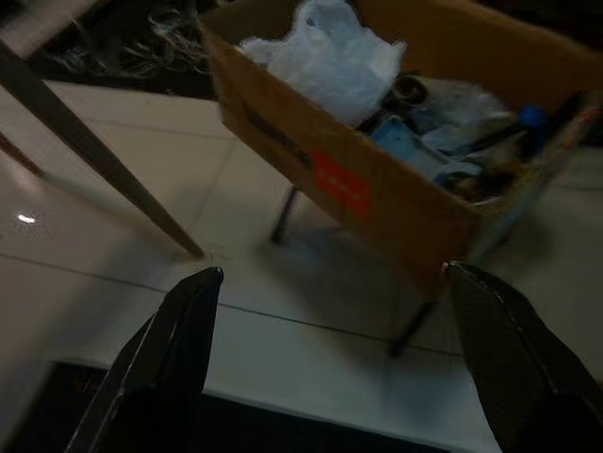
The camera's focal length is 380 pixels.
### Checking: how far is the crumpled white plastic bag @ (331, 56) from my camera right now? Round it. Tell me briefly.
Its depth is about 47 centimeters.

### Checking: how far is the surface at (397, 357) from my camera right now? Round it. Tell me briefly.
Its depth is about 76 centimeters.

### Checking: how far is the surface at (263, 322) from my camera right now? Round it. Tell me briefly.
Its depth is about 81 centimeters.

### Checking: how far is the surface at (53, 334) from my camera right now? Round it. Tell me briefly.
Its depth is about 85 centimeters.

